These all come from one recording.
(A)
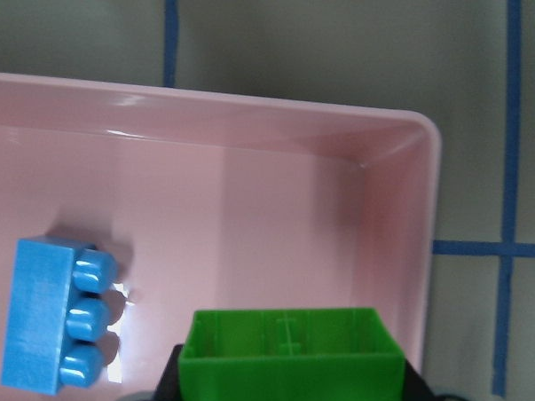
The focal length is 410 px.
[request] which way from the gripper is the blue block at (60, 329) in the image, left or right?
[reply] Left
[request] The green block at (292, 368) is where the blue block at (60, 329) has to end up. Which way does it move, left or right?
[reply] Right
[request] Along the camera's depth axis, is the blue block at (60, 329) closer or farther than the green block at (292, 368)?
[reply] Farther
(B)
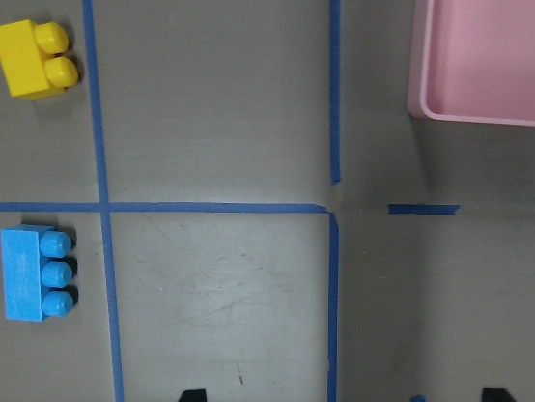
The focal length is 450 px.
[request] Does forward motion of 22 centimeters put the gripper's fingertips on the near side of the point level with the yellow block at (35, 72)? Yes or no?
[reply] Yes
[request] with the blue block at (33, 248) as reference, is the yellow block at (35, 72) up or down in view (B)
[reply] Up
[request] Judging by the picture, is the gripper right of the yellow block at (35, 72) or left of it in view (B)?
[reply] Right
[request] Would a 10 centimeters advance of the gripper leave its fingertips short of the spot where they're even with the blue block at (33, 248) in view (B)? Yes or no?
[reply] Yes
